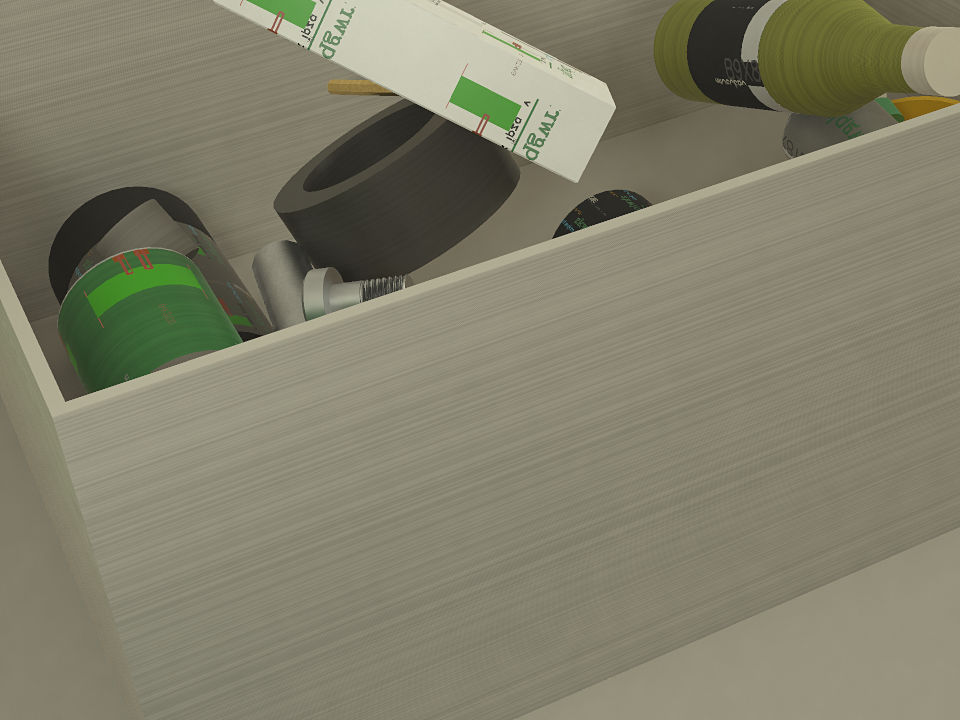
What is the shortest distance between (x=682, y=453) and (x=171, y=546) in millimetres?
203

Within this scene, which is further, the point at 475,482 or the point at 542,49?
the point at 542,49

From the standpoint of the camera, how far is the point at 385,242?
29.07 inches

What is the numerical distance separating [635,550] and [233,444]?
7.49 inches

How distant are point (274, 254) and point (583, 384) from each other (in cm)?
21.8

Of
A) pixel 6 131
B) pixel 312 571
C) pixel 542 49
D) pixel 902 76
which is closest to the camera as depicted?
pixel 312 571

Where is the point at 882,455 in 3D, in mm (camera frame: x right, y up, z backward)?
(170, -40, -689)

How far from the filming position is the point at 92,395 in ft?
1.661

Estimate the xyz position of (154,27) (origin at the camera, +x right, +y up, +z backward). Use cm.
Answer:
(-17.4, 17.7, -87.1)

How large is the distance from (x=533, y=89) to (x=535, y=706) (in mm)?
253

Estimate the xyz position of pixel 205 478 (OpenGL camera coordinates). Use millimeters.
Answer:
(-90, -39, -537)

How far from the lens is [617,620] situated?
2.195 feet

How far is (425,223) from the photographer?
73.6cm

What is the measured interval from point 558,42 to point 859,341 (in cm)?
40.4

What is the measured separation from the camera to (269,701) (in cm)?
60.5

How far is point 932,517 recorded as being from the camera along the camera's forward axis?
0.728 metres

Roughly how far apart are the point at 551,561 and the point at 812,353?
0.426 ft

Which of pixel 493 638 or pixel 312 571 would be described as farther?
pixel 493 638

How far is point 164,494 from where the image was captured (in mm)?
533

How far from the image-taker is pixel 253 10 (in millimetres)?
658

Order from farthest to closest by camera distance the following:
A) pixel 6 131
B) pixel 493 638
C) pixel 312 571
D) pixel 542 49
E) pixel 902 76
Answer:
pixel 542 49 → pixel 6 131 → pixel 902 76 → pixel 493 638 → pixel 312 571

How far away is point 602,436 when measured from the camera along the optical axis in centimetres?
60.9

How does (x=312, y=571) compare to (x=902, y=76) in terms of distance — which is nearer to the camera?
(x=312, y=571)
